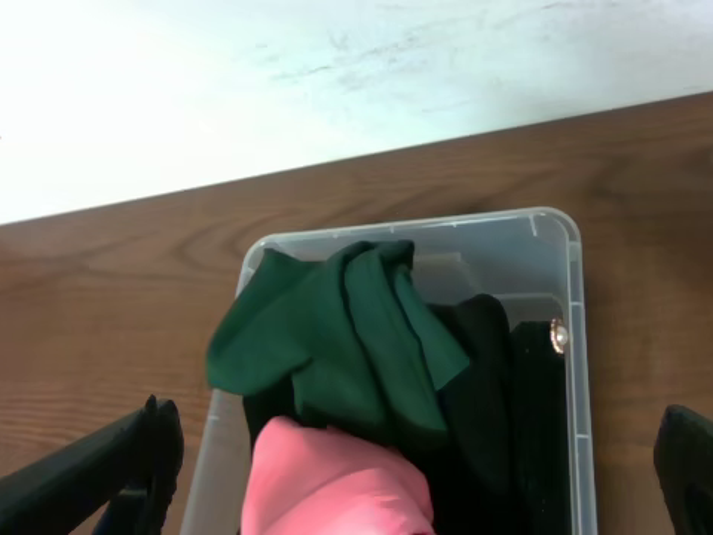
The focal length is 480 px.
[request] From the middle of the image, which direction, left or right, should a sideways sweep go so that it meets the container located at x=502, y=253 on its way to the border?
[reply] right
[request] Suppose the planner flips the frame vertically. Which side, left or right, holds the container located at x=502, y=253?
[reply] right
